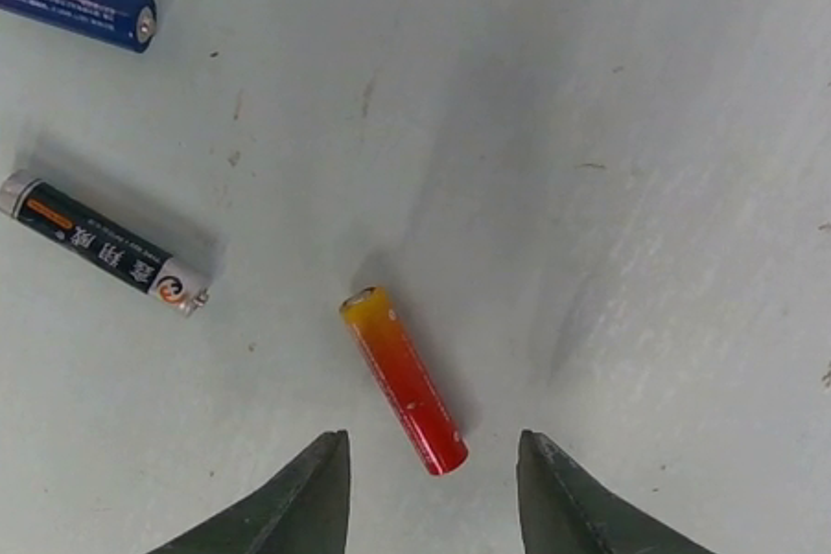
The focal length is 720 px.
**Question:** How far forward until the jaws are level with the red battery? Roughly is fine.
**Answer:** Approximately 0.01 m

